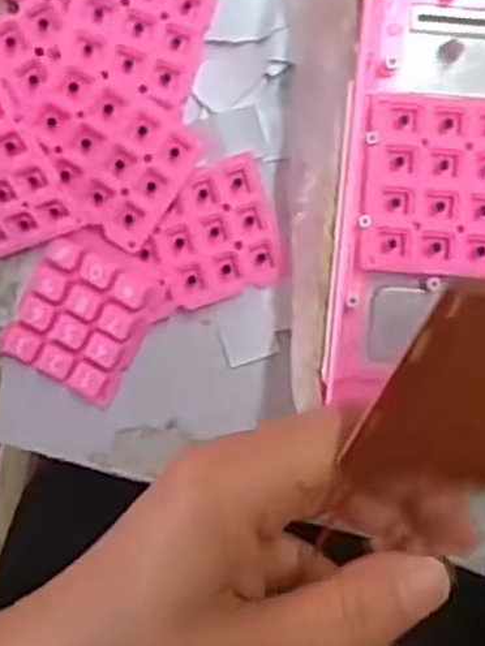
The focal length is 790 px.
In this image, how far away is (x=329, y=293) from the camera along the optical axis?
0.891 ft

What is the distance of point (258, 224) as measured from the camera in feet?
0.990

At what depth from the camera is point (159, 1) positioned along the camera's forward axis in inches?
11.20

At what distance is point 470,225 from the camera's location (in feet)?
0.886

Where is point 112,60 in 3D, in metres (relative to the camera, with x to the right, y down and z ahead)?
(-0.047, -0.096, 0.284)

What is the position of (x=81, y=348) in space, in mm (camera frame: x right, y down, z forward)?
(-62, 9, 307)

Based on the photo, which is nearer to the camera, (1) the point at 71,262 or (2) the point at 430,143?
(2) the point at 430,143

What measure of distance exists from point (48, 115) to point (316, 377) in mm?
131

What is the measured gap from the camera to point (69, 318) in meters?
0.305

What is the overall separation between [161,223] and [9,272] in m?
0.065

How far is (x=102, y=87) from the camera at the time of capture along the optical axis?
275 mm

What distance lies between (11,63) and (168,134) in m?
0.063

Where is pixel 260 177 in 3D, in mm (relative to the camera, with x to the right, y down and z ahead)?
(7, -56, 300)

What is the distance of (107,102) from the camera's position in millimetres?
277

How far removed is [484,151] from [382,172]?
35 mm

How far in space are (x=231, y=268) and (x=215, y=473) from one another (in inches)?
4.22

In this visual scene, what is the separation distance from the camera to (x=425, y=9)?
0.265 meters

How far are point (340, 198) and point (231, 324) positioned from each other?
0.072m

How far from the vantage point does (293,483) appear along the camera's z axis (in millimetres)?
217
